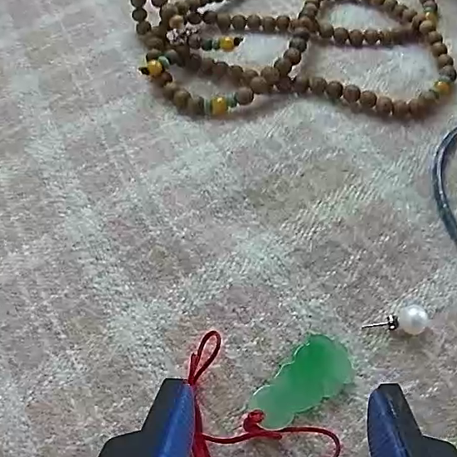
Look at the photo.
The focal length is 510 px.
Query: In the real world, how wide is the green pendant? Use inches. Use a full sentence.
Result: A gripper closing on the green pendant needs an opening of about 0.6 in.
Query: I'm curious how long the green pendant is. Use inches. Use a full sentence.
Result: At full length, the green pendant measures close to 1.2 in.
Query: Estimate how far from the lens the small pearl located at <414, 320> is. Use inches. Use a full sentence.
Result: Seen from the camera, the small pearl located at <414, 320> lies at a depth of 5.5 in.
